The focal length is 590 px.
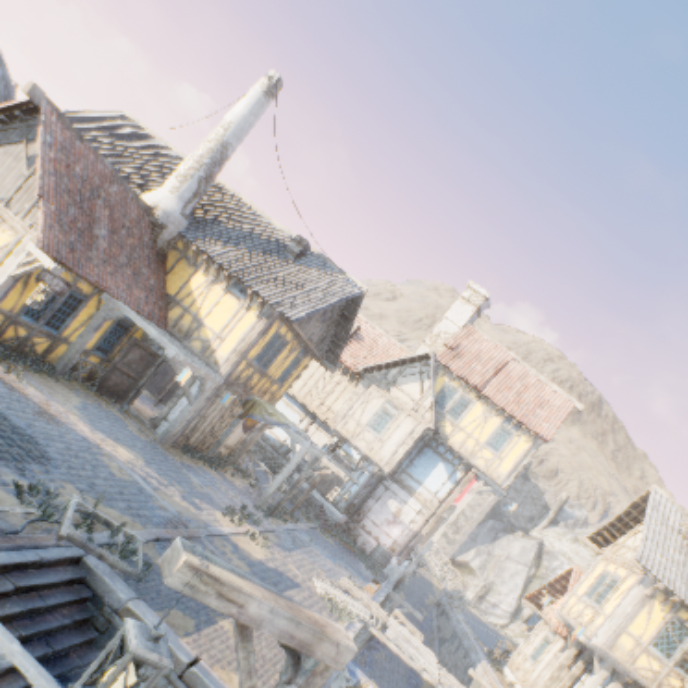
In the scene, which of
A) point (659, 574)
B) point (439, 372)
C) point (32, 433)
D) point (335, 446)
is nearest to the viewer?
point (32, 433)

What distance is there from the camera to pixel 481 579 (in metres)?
58.9

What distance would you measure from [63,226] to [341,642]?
1472cm

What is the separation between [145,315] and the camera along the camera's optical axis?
19253 mm

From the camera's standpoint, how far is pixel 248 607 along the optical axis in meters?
3.39

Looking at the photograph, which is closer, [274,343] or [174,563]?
[174,563]

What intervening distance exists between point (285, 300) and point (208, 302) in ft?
9.11

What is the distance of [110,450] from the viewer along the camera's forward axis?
48.6ft

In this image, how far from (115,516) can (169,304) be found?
10963 millimetres

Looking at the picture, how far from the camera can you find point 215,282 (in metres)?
21.0

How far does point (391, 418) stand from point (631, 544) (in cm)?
1206

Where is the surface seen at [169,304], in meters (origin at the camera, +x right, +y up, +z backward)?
(-6.07, 1.24, -21.03)

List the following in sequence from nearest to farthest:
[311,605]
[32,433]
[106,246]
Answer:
[32,433]
[311,605]
[106,246]

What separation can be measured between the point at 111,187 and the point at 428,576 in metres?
35.2

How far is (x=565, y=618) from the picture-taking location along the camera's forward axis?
21601 millimetres

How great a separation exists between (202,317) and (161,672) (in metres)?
18.2

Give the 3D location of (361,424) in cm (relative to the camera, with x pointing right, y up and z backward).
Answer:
(89, -417, -2938)

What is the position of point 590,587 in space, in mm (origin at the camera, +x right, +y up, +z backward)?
(9658, -9542, -21916)

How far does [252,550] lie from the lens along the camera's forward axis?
15740mm

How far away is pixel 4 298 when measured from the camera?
49.3 feet

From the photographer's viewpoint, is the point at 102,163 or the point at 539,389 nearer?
the point at 102,163

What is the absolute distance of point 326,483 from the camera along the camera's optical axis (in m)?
28.9

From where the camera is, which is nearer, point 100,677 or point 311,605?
point 100,677
